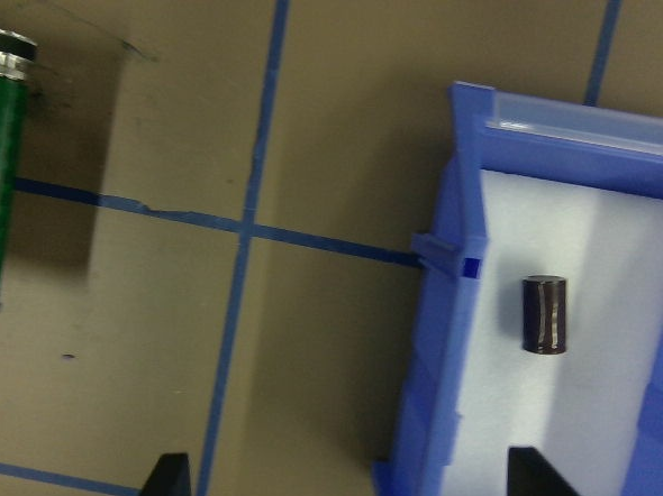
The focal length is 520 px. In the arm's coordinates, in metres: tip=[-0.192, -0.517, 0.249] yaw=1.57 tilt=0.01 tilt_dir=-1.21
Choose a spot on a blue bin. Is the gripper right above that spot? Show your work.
Blue bin: at (446, 337)
Spot straight below the gripper: (325, 311)
Gap right in the picture ≈ 0.066 m
Gap up in the picture ≈ 0.006 m (as if seen from straight overhead; perspective puts the point's pixel below the landing spot)
Picture right, in the arm's axes = (cos(yaw), sin(yaw)) = (cos(1.57), sin(1.57)) = (0.001, 1.000)
Picture up, in the arm's axes = (-sin(yaw), cos(yaw)) = (-1.000, 0.001)
Move = gap right × picture right + gap up × picture up = 0.066 × (0.001, 1.000) + 0.006 × (-1.000, 0.001) = (-0.006, 0.066) m
New position = tip + move = (-0.192, -0.517) + (-0.006, 0.066) = (-0.198, -0.451) m
Distance to move = √((-0.006)² + 0.066²) = 0.066 m
Lined up (within 0.02 m)? 0.066 ≥ 0.02, so no
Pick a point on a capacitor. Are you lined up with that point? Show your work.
Capacitor: at (545, 315)
Spot straight below the gripper: (325, 311)
Gap right in the picture ≈ 0.160 m
Gap up in the picture ≈ 0.001 m
Picture right, in the arm's axes = (cos(yaw), sin(yaw)) = (cos(1.57), sin(1.57)) = (0.001, 1.000)
Picture up, in the arm's axes = (-sin(yaw), cos(yaw)) = (-1.000, 0.001)
Move = gap right × picture right + gap up × picture up = 0.160 × (0.001, 1.000) + 0.001 × (-1.000, 0.001) = (-0.001, 0.160) m
New position = tip + move = (-0.192, -0.517) + (-0.001, 0.160) = (-0.193, -0.357) m
Distance to move = √((-0.001)² + 0.160²) = 0.160 m
Lined up (within 0.02 m)? 0.160 ≥ 0.02, so no
